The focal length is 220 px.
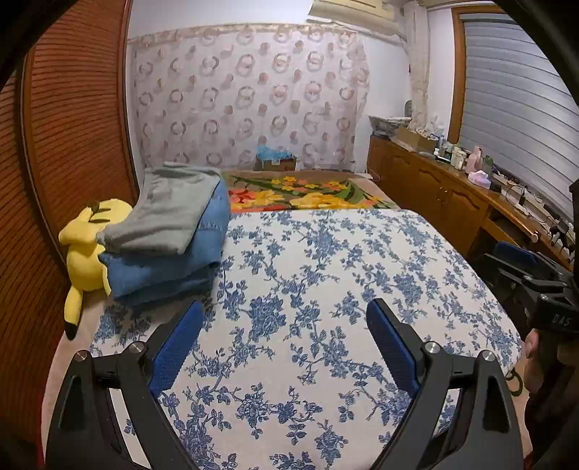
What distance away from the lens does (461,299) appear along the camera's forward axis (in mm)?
275

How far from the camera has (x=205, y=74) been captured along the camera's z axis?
55.99 inches

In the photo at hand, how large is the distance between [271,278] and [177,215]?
15.4 cm

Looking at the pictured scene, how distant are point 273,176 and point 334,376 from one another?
50.23 inches

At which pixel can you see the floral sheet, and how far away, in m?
(326, 275), 0.323 m

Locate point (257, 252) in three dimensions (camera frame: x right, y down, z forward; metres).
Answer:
(-0.042, 0.015, 0.359)

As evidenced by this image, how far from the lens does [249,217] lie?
449mm

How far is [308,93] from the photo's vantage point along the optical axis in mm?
1664

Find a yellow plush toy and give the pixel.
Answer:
(85, 253)

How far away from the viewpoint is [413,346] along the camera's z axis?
0.224 ft

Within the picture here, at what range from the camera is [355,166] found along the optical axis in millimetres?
2141

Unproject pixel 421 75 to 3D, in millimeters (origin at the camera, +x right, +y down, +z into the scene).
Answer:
(1264, -1548, 1315)

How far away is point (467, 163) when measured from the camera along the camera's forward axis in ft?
3.790

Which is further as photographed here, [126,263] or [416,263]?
[416,263]

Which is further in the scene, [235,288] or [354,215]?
[354,215]

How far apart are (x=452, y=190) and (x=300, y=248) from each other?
136.4cm

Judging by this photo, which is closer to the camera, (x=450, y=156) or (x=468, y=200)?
(x=468, y=200)

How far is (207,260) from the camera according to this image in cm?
23.5

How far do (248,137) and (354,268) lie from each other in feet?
6.029
